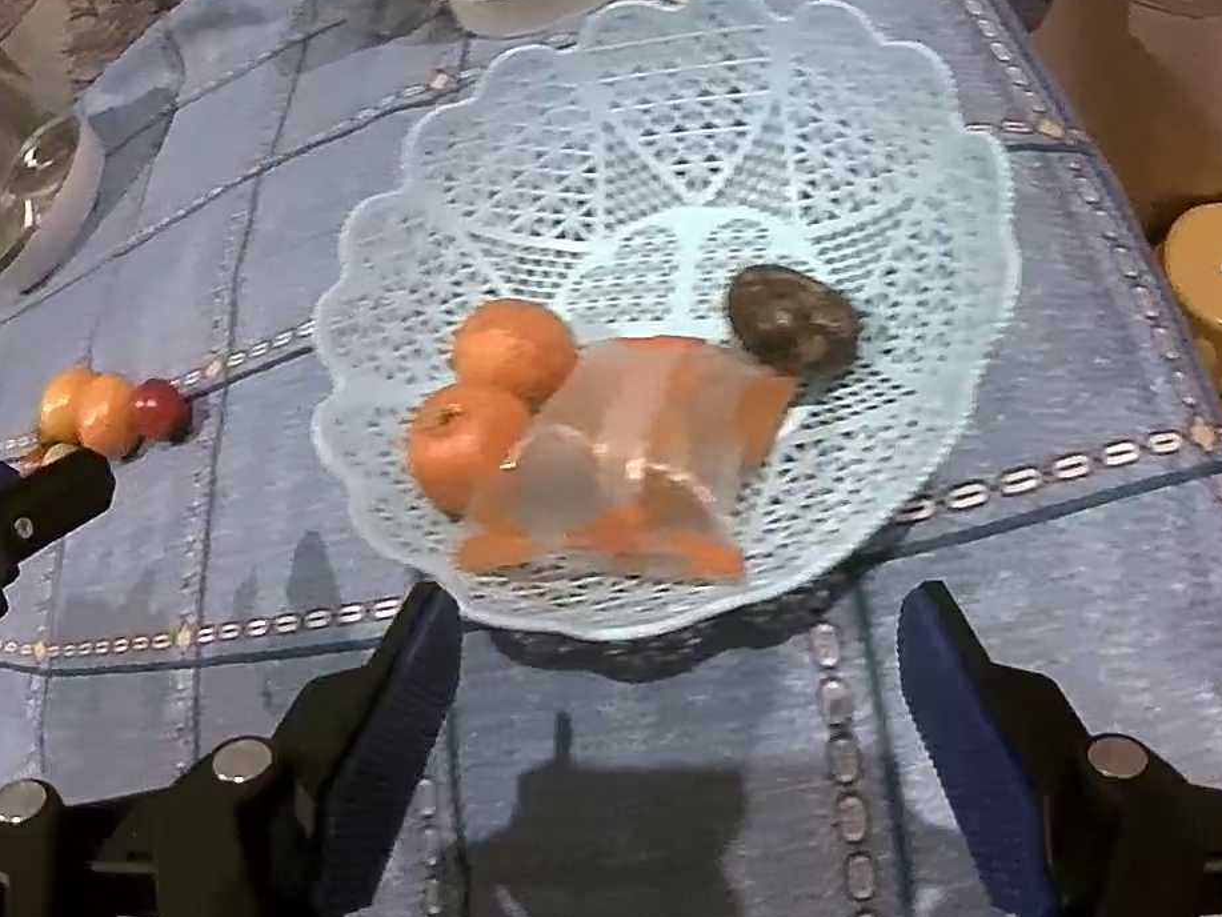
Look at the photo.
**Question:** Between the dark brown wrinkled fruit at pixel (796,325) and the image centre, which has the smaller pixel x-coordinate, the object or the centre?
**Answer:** the centre

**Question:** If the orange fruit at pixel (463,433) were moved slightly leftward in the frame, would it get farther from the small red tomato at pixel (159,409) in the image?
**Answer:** no

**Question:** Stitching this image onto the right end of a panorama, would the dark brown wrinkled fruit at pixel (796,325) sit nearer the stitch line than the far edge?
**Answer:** no

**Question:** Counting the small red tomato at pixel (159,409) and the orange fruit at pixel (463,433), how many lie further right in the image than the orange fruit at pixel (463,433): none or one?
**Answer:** none

